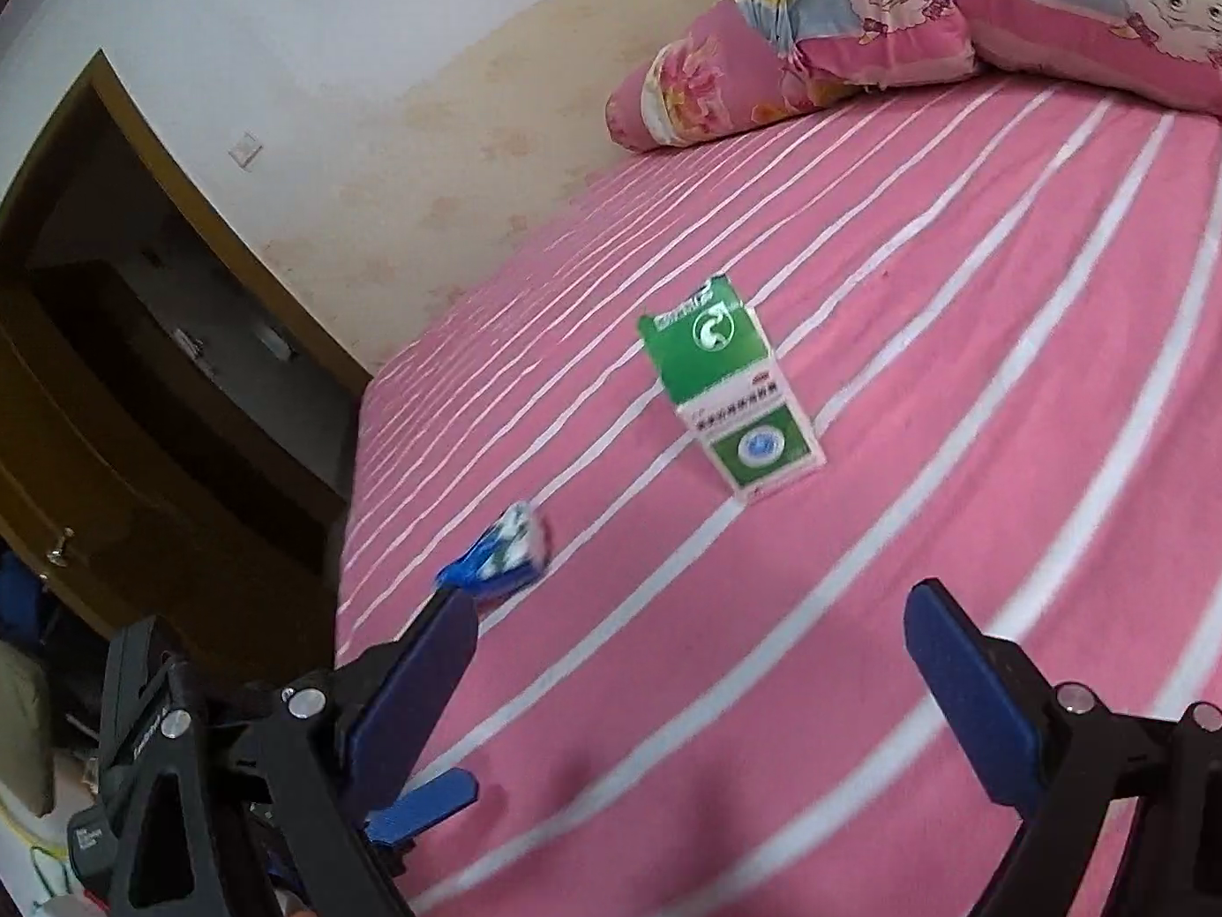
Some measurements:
Operator: Tell me how wide the torn green-and-white box at column 712, row 352 is. Measure in centimeters. Round it. Spell it out.
Robot: Four centimetres
Operator: What's the depth to the pink striped sheet at column 1084, row 336? Measure in centimeters. Round it. Spell it out.
Robot: Twenty centimetres
Operator: What would a ruler say the torn green-and-white box at column 712, row 352 is, lengthwise? Measure in centimeters. Round it. Spell it out.
Robot: Nine centimetres
